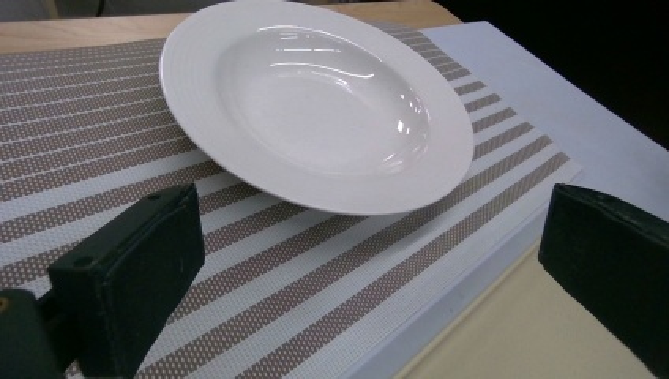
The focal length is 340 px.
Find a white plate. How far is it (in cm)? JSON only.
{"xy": [313, 105], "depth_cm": 26.3}
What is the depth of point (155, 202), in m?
0.076
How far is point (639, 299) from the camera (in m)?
0.067
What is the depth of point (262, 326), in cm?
16.0
